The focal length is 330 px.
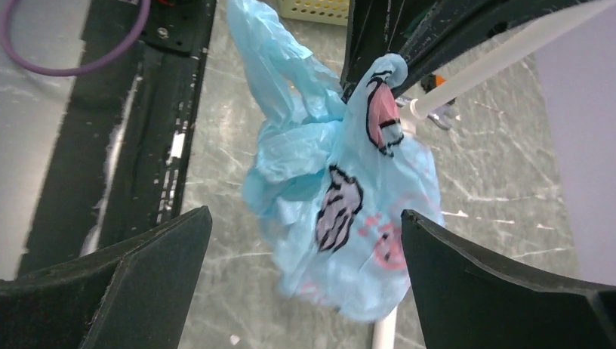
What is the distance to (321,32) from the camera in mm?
510

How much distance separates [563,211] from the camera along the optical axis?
0.629m

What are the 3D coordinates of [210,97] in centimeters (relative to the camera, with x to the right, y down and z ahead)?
(-12.1, -9.5, 41.0)

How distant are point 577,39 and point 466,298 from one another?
2.794 ft

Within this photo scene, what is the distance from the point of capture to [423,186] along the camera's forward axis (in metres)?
0.157

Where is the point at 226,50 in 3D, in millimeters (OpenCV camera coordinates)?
(-108, -164, 438)

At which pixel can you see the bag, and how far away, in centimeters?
(343, 222), 15.7 centimeters

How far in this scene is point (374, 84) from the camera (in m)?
0.147

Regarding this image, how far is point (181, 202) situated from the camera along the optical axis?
0.362 metres

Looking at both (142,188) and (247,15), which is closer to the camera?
(247,15)

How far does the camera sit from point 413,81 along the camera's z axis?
15.7 cm

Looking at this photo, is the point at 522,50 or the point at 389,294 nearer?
the point at 389,294

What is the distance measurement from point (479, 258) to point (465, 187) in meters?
0.504

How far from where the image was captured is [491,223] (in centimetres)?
54.2

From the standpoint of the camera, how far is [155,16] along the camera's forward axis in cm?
40.3

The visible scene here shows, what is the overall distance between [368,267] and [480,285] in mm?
98

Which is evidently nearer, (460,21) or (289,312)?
(460,21)
